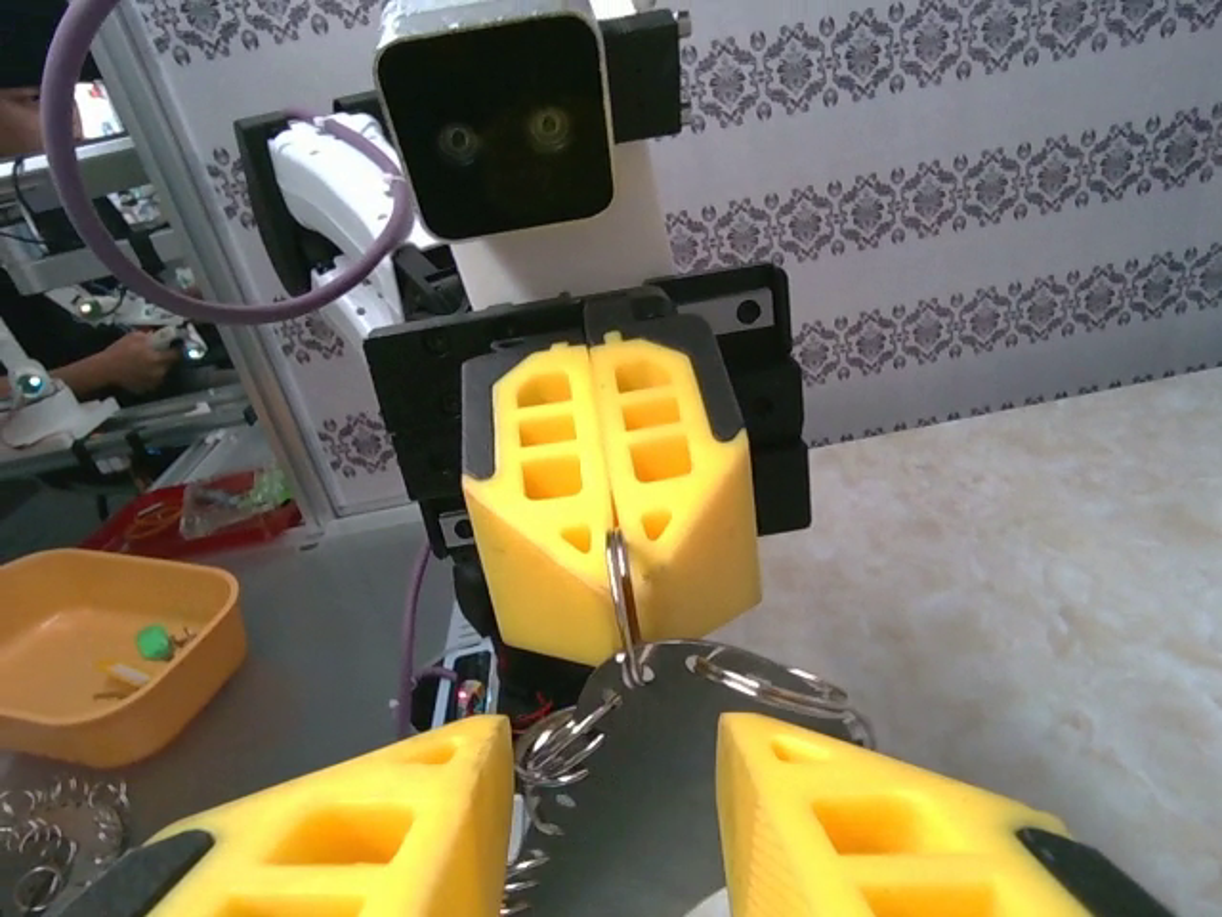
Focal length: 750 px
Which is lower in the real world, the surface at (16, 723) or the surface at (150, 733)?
The surface at (150, 733)
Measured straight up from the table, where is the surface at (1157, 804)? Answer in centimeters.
0 centimetres
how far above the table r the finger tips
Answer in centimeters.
30 centimetres
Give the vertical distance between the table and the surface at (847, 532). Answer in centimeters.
0 centimetres
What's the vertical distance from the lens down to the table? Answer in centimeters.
38 centimetres
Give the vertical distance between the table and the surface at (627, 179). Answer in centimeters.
35 centimetres
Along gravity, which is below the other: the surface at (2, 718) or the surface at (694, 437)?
The surface at (2, 718)
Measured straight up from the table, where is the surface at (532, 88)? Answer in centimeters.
37 centimetres
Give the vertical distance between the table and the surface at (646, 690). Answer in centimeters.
29 centimetres
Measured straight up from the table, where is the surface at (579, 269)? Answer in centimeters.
33 centimetres
